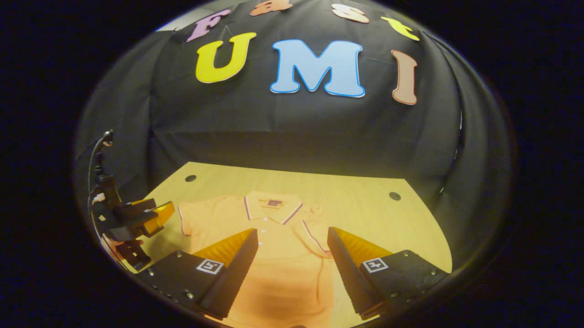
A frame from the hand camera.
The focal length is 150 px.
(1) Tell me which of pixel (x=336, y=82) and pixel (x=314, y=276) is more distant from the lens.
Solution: pixel (x=336, y=82)
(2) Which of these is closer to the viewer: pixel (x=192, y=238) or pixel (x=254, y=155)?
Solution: pixel (x=192, y=238)
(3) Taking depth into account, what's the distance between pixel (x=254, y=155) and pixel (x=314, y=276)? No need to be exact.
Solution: roughly 55 cm
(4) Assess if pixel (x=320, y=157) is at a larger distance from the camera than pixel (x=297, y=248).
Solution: yes
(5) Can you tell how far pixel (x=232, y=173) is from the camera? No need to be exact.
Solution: roughly 58 cm
